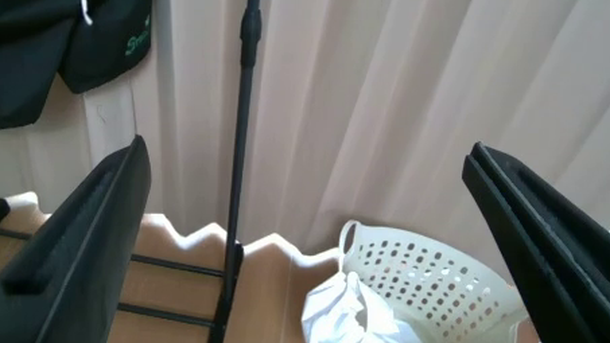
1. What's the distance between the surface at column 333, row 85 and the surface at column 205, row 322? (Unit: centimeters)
72 centimeters
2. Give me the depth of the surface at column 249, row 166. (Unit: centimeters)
117 centimeters
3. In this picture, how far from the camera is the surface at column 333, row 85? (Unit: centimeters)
101 centimeters
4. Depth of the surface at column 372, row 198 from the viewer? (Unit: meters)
1.26 meters
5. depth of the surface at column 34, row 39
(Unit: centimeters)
70 centimeters
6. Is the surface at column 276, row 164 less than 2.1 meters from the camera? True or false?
True
